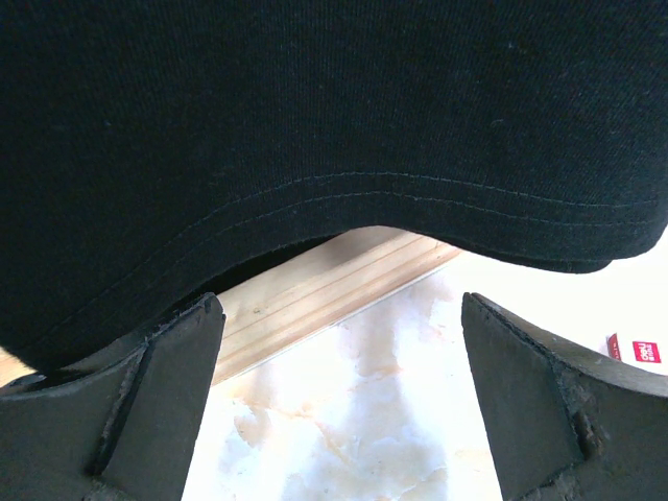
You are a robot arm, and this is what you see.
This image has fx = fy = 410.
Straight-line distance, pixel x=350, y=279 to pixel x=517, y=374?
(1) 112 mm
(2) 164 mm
1
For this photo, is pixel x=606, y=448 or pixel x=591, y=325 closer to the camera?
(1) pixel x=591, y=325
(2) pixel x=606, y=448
2
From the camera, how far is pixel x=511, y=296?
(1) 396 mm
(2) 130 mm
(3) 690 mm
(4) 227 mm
4
